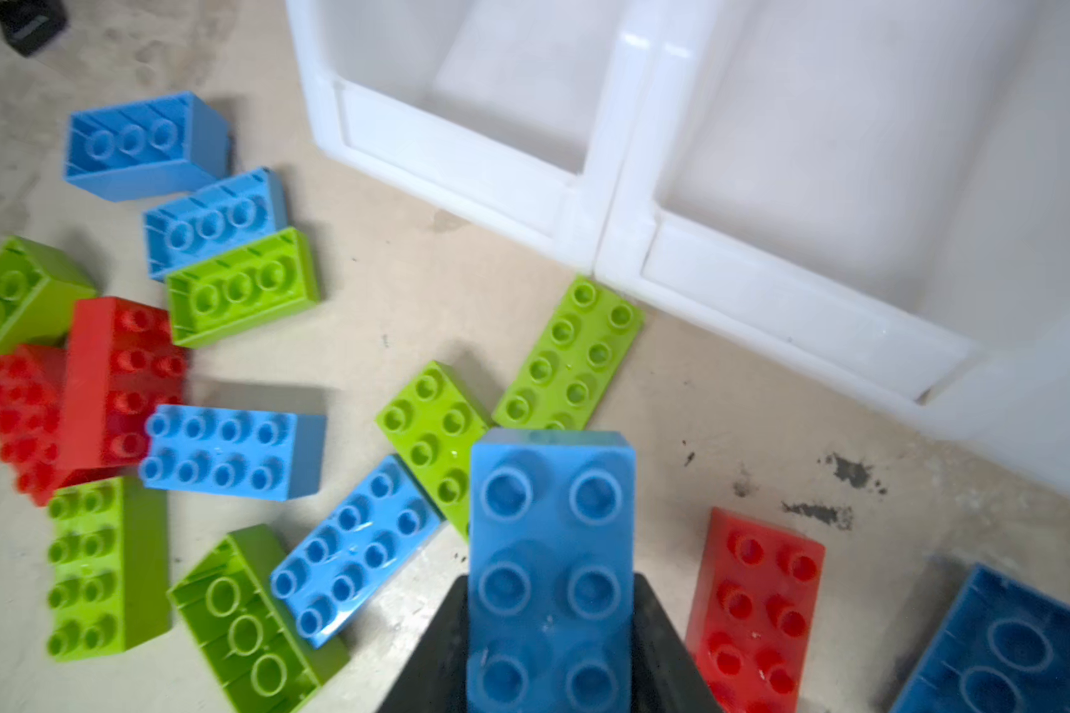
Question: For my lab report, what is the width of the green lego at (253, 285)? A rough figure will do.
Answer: 4 cm

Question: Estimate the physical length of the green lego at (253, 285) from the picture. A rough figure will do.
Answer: 7 cm

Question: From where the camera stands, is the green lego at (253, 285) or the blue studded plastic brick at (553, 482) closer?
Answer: The blue studded plastic brick

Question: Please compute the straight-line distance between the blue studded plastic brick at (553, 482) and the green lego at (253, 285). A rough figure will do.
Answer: 18 cm

